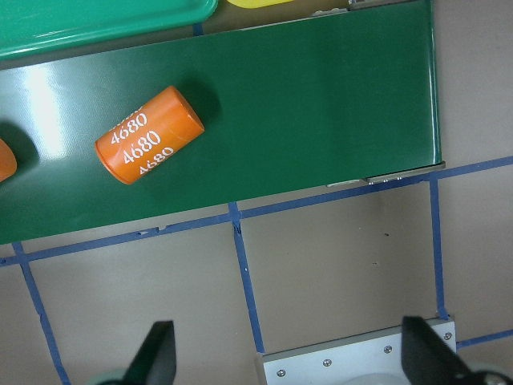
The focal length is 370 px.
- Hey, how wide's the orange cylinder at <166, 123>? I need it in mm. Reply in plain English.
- Around 46 millimetres across.
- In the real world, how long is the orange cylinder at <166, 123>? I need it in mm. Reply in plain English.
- around 87 millimetres
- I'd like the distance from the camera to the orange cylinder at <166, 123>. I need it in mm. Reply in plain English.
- Somewhere near 303 millimetres.
